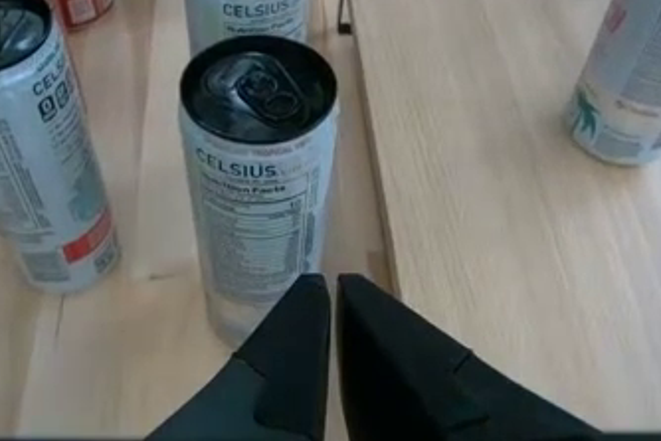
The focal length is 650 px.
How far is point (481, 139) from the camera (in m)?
0.36
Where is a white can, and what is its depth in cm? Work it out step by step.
Pixel: (256, 84)
Endpoints: (190, 190), (327, 190)
Apparent size = 327 − 190 = 137 px
True size ≈ 5.0 cm
Distance from the camera = focal length × true size ÷ apparent size = 650 × 5.0 ÷ 137 = 23.7 cm
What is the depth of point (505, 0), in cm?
43.7
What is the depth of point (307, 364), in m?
0.07
